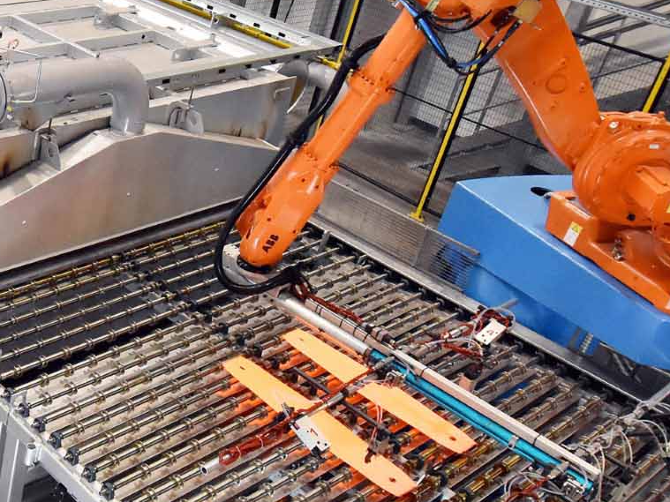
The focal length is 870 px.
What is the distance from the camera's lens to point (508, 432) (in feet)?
11.9

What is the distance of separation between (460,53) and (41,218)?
20.9 feet

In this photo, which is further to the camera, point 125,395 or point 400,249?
point 400,249

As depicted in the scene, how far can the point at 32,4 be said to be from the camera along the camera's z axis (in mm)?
5211

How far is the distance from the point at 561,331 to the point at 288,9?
555 centimetres

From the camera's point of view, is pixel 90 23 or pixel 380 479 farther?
pixel 90 23

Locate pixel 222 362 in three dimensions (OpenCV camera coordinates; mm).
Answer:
(-484, 474, 3642)

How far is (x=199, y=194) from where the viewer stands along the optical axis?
473 cm

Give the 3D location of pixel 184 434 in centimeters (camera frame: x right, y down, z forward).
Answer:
(-57, 69, 320)

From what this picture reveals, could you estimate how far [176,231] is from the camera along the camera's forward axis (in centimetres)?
461

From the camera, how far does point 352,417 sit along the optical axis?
3.48 metres

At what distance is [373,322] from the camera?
166 inches

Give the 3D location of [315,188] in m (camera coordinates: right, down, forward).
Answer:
(-0.10, -0.28, 3.88)

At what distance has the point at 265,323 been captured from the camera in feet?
13.0

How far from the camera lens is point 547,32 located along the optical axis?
3.95 m

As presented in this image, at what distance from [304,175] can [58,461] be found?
1639 mm

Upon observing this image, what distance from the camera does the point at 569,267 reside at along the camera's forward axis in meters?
4.64

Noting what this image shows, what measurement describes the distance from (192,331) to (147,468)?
3.00 ft

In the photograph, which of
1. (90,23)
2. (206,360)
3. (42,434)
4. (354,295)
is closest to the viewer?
(42,434)

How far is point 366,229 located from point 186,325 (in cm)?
358

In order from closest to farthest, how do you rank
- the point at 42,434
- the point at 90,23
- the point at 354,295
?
the point at 42,434
the point at 354,295
the point at 90,23

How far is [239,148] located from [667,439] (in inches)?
99.9
